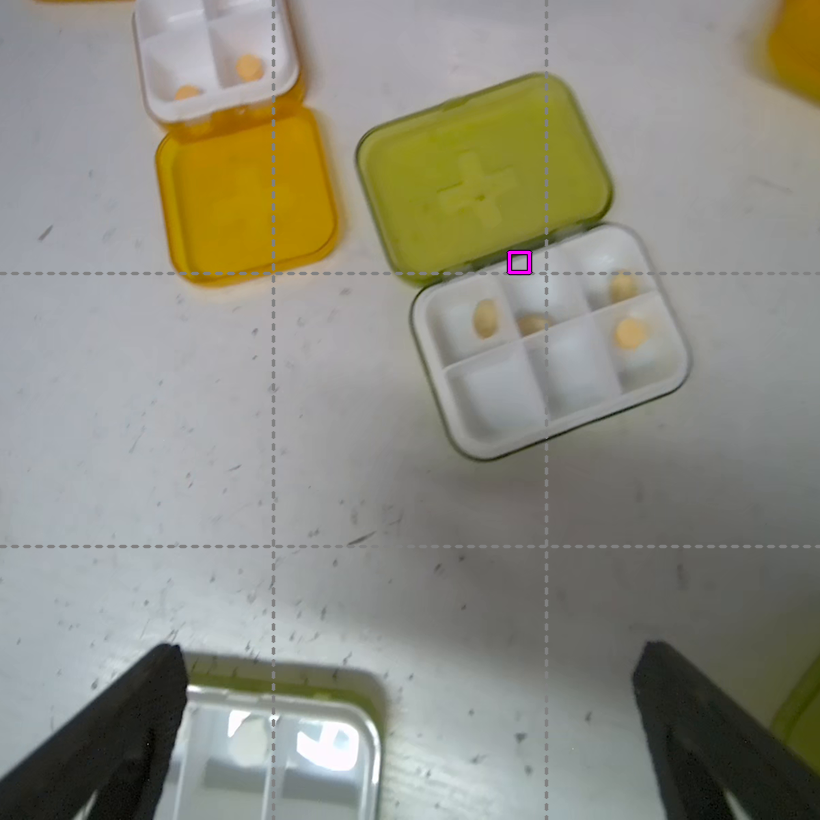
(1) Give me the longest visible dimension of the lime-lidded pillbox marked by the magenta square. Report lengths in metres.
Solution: About 0.148 meters.
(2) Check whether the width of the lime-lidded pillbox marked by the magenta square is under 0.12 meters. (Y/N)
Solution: Y.
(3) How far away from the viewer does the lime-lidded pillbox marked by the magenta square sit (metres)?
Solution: About 0.191 meters.
